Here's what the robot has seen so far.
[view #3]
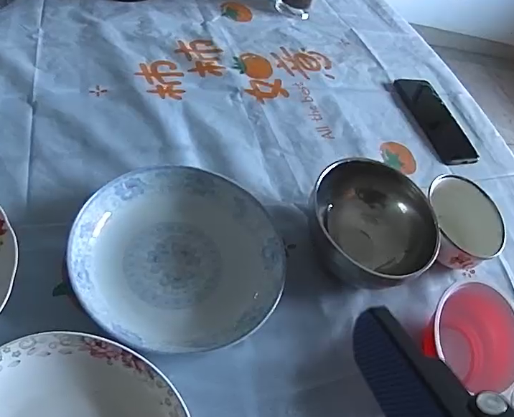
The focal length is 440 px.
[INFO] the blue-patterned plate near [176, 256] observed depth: 37.0 cm
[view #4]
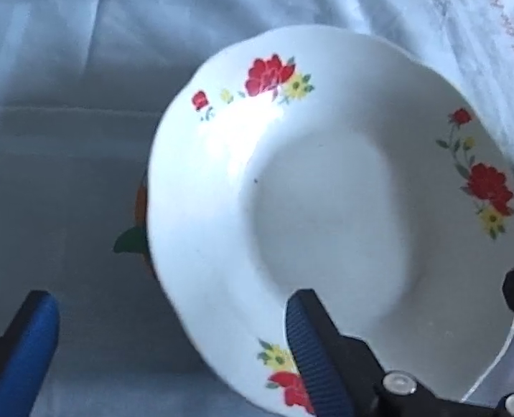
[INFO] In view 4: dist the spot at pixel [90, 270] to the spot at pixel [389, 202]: 14.1 cm
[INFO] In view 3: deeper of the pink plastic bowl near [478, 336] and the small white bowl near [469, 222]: the small white bowl
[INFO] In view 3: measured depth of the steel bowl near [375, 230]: 41.2 cm
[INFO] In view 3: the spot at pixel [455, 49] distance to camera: 268.8 cm
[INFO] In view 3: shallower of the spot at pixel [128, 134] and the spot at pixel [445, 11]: the spot at pixel [128, 134]
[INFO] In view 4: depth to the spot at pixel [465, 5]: 31.3 cm
